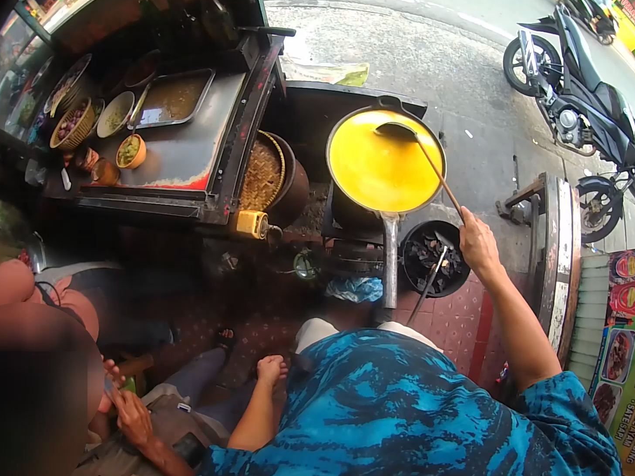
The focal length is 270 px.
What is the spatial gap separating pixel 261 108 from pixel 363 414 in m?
0.73

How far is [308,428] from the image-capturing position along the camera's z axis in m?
0.21

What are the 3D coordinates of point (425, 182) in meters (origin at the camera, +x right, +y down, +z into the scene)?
(0.283, -0.149, 0.658)

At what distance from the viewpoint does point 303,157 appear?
4.109 ft

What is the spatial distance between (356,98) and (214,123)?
48.9cm

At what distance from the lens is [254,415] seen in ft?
1.40

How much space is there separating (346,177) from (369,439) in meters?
0.61

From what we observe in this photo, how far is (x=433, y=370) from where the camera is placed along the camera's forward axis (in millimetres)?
286

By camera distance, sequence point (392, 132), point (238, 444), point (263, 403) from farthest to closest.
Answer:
point (392, 132) → point (263, 403) → point (238, 444)

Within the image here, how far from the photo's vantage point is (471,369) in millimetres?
1165

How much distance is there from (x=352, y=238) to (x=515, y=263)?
1.10 m

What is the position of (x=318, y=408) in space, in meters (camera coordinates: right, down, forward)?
(-0.003, 0.178, 0.238)

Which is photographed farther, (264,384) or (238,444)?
(264,384)

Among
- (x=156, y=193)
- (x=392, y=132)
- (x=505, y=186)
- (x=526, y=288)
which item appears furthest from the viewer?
(x=505, y=186)

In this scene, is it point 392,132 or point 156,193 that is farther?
point 392,132

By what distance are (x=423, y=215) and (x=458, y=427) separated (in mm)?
1328

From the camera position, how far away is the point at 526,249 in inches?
50.00

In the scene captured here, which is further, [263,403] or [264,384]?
[264,384]

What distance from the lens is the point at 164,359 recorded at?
123.6cm

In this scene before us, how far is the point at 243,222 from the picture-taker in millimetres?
534

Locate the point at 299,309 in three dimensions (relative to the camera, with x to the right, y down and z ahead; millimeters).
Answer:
(-90, 343, 1256)

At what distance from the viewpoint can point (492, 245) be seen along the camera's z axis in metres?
0.42

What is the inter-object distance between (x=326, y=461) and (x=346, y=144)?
69.9 cm
